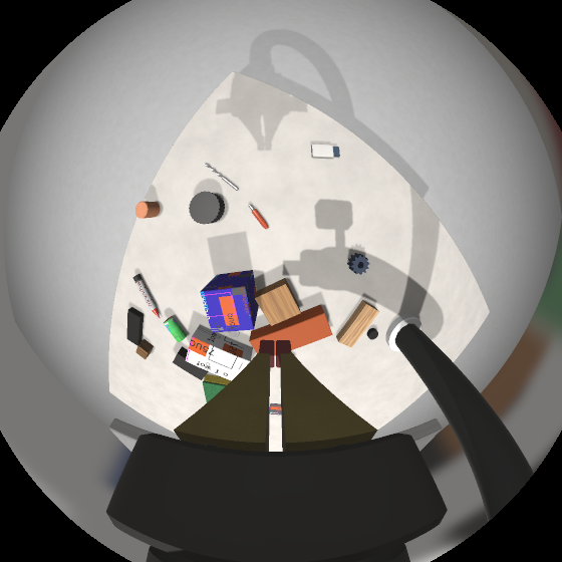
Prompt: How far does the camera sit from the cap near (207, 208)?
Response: 26.7 centimeters

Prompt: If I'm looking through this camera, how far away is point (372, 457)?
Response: 2.9 centimeters

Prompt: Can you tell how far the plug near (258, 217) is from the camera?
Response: 29.4 centimeters

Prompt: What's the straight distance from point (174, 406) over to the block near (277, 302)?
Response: 50.3 centimeters

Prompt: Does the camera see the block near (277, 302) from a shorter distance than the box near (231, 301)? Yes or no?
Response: No

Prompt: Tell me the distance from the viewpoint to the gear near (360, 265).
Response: 31.9 centimeters

